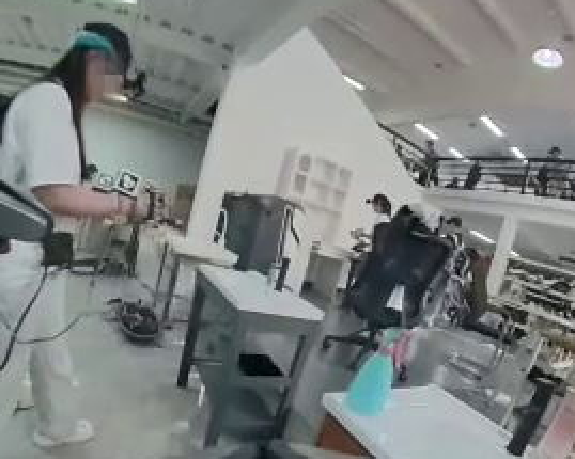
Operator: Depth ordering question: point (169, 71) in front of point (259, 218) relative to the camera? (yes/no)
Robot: no
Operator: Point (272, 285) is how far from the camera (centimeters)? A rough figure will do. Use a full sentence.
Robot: The z-distance from the camera to point (272, 285) is 174 centimetres.
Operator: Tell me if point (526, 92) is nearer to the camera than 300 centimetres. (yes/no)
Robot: no
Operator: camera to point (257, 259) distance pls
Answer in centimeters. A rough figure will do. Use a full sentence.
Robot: The range from the camera to point (257, 259) is 306 centimetres.
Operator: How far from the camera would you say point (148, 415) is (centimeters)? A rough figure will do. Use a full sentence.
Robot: Relative to the camera, point (148, 415) sits at a depth of 145 centimetres.
